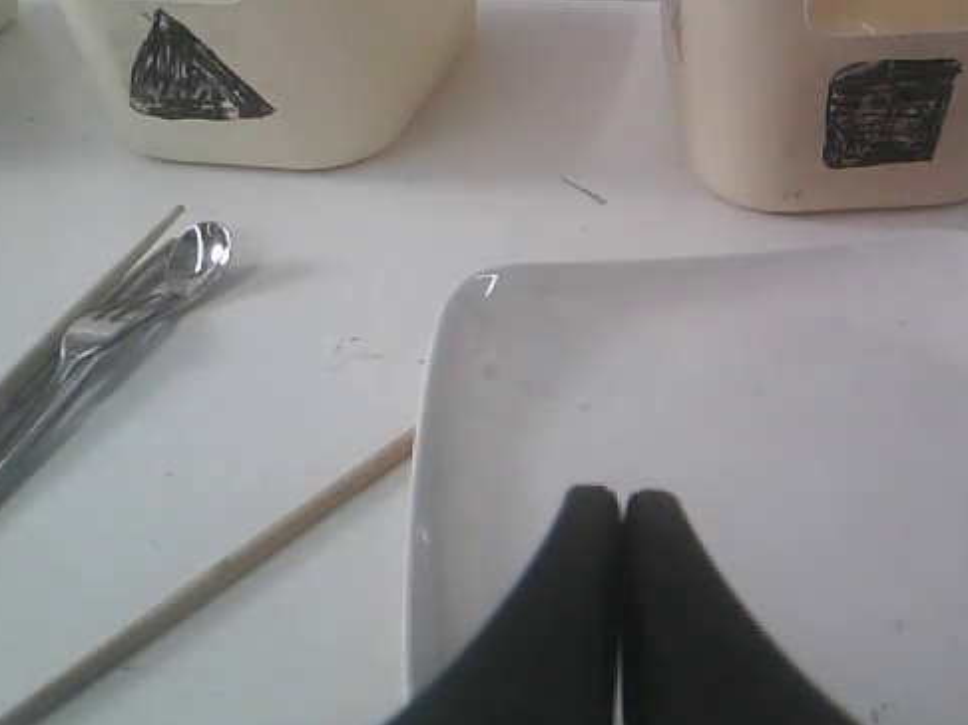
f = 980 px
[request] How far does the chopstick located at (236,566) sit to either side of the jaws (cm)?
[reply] Maybe 11.9 centimetres left.
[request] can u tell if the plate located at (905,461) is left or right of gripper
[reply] Right, no doubt.
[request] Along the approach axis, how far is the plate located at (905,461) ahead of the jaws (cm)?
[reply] About 19.4 centimetres, forward only.
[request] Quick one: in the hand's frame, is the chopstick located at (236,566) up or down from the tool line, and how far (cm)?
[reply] The gripper should go 11.9 centimetres down.
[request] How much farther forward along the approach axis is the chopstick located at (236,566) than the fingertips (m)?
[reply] 0.163 metres ahead.
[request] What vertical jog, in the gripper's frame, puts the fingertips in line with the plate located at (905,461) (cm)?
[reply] Move 10.1 centimetres down.
